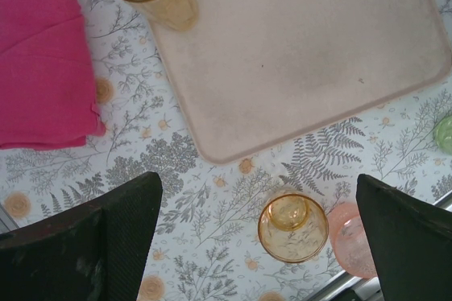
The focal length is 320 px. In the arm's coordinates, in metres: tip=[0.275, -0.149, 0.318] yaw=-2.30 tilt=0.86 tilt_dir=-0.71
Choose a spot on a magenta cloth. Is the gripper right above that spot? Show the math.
Magenta cloth: at (40, 51)
Going straight down, the gripper lands at: (266, 150)
Offset right in the picture: about -0.280 m
Offset up in the picture: about 0.128 m
Picture right, in the arm's axes = (cos(yaw), sin(yaw)) = (cos(-2.30), sin(-2.30)) = (-0.666, -0.746)
Picture up, in the arm's axes = (-sin(yaw), cos(yaw)) = (0.746, -0.666)
Move = offset right * picture right + offset up * picture up = -0.280 * (-0.666, -0.746) + 0.128 * (0.746, -0.666) = (0.282, 0.124) m
New position = tip + move = (0.275, -0.149) + (0.282, 0.124) = (0.557, -0.025) m
Distance to move = sqrt(0.282^2 + 0.124^2) = 0.308 m
Lined up (within 0.02 m)? 0.308 >= 0.02, so no
